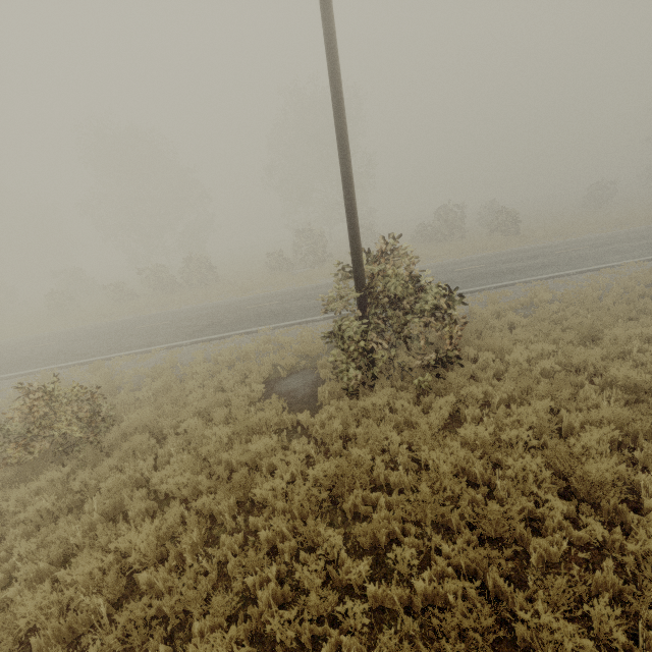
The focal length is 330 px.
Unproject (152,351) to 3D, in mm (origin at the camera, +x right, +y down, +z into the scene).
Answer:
(-7235, 1082, 13578)

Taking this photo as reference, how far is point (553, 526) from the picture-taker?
4344mm

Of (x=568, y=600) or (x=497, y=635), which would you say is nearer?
(x=497, y=635)

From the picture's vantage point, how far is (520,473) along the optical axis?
5.00m

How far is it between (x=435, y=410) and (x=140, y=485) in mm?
6326

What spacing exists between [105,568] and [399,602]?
13.9 feet

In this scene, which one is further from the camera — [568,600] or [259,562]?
[259,562]

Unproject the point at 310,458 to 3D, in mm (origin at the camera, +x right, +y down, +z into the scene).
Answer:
(-322, 2713, 6652)

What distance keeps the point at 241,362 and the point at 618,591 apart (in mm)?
9371

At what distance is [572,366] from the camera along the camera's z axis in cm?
809

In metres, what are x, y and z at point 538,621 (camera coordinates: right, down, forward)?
(2.11, 2.93, 3.23)

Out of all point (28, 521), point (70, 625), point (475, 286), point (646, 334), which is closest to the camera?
point (70, 625)

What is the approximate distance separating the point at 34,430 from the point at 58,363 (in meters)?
9.12

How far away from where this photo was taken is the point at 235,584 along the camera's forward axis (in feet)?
14.7

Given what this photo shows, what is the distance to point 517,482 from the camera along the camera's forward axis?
5371 mm

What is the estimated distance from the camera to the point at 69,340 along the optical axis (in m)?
16.9

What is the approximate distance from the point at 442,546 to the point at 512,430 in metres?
2.46

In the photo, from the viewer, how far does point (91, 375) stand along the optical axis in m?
11.9

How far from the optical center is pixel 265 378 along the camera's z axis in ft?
33.0

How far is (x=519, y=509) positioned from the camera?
14.6 feet

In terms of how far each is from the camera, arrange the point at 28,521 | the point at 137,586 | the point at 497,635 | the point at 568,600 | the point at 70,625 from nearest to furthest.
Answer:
the point at 497,635 < the point at 568,600 < the point at 70,625 < the point at 137,586 < the point at 28,521

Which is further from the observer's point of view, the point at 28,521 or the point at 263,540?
the point at 28,521
